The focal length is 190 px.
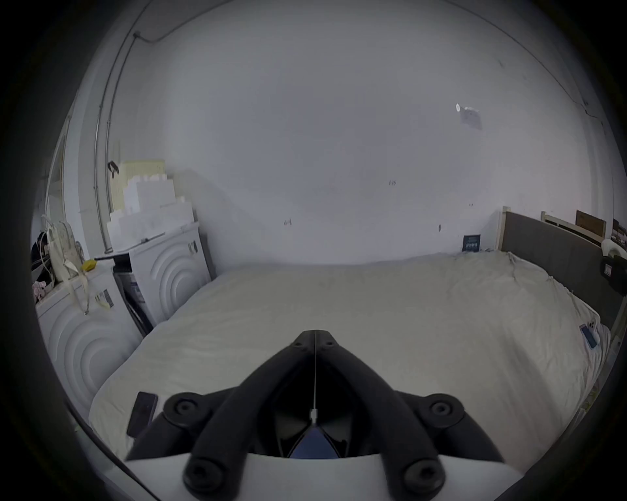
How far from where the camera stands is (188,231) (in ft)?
3.18

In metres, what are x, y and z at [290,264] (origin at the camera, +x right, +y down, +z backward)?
(-0.149, 0.087, -1.179)

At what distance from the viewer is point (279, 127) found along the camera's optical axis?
0.93 m

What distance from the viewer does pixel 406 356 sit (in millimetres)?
421

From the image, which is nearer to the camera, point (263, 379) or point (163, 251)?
point (263, 379)

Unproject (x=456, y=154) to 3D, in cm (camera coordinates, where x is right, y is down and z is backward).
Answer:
(91.9, -62.5, -85.9)

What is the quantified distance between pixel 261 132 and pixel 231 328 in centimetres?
106.3

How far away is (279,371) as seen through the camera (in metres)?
0.07

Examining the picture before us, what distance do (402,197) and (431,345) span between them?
2.793 ft

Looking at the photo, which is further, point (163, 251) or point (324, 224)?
point (324, 224)

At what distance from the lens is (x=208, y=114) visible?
35.78 inches

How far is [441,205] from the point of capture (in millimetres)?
985

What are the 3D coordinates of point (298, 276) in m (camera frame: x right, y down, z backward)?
(-0.085, 0.135, -0.993)

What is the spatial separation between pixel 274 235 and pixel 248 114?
812 millimetres

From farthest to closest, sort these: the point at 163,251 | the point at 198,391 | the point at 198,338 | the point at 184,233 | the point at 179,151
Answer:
the point at 179,151, the point at 184,233, the point at 163,251, the point at 198,338, the point at 198,391

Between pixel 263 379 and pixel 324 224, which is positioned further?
pixel 324 224

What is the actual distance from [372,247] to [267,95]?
1.18m

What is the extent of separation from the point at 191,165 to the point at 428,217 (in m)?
1.66

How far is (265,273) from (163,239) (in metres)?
0.62

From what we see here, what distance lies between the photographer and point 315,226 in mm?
1115

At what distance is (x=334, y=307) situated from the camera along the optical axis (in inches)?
27.14

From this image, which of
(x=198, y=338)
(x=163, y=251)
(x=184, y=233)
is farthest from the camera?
(x=184, y=233)

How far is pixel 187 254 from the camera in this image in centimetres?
95.1
